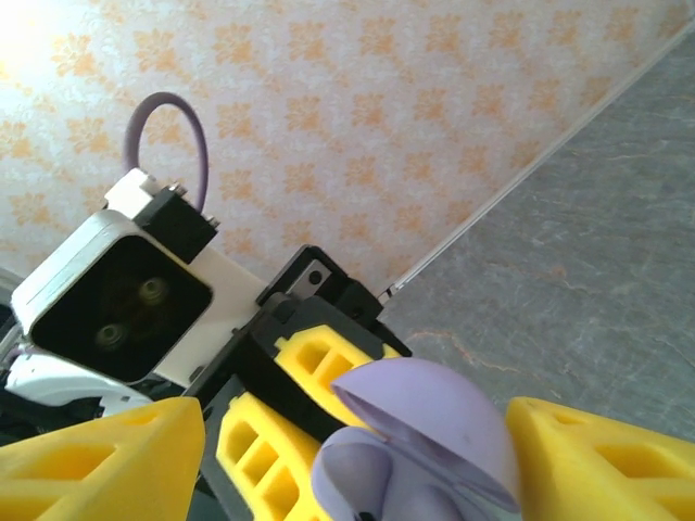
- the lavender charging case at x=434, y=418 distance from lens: 81 millimeters
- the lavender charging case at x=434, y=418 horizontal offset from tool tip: 15 millimeters right
